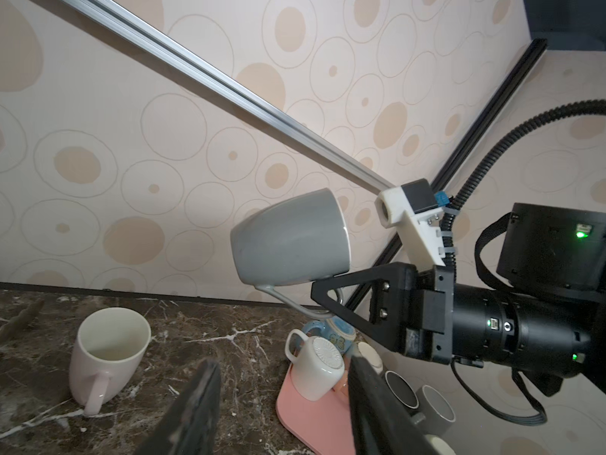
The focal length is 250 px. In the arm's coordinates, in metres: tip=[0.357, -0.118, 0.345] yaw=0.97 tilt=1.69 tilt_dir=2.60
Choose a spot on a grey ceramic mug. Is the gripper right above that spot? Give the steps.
Grey ceramic mug: pixel (289, 240)
Where the gripper would land: below the image
Error right in the image ≈ 0.007 m
Error up in the image ≈ 0.130 m
Image right, in the arm's axes = (cos(yaw), sin(yaw)) = (cos(0.97), sin(0.97)) = (0.565, 0.825)
Image up, in the arm's axes = (-sin(yaw), cos(yaw)) = (-0.825, 0.565)
Move = error right · image right + error up · image up = 0.007 · (0.565, 0.825) + 0.130 · (-0.825, 0.565) = (-0.103, 0.079) m
Target = tip + move = (0.357, -0.118) + (-0.103, 0.079) = (0.254, -0.039) m
Length of the move = √((-0.103)² + 0.079²) = 0.130 m
Lined up (within 0.02 m)? 0.130 ≥ 0.02, so no
